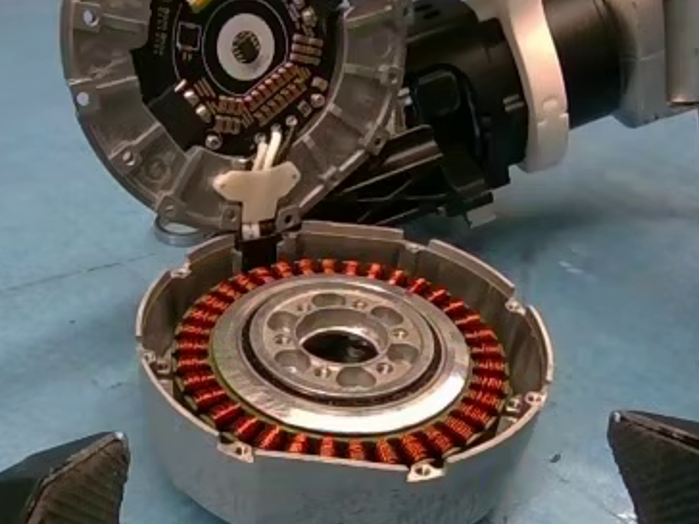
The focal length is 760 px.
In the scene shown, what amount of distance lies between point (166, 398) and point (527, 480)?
0.298 feet

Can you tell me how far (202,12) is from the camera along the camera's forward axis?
0.180 m

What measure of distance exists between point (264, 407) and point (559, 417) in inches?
3.51

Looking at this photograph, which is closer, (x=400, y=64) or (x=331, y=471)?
(x=331, y=471)

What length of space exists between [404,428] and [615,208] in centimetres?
18.3

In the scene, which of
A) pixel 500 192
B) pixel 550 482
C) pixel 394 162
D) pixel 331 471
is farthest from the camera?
pixel 500 192

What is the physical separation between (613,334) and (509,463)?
93 millimetres

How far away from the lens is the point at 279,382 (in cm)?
16.2

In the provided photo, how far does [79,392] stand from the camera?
7.64 inches

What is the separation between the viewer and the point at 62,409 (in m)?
0.188

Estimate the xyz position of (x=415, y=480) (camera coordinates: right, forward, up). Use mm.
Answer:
(12, 140, -41)

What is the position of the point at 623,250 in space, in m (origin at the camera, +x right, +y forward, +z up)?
(0.096, 0.276, 0.003)

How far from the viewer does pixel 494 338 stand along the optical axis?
18.5 cm

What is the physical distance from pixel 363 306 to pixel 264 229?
3.6 centimetres

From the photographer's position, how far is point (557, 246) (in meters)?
0.274

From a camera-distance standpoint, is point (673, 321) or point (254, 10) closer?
point (254, 10)

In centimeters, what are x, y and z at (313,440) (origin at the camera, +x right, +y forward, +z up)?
(-0.7, 15.0, -3.6)

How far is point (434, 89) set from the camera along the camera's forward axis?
23.5cm

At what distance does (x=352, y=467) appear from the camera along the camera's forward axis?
5.41 inches

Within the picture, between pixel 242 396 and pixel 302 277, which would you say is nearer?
pixel 242 396

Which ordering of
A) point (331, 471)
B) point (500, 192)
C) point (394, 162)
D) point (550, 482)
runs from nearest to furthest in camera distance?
point (331, 471) → point (550, 482) → point (394, 162) → point (500, 192)

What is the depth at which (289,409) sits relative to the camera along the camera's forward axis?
0.509 feet
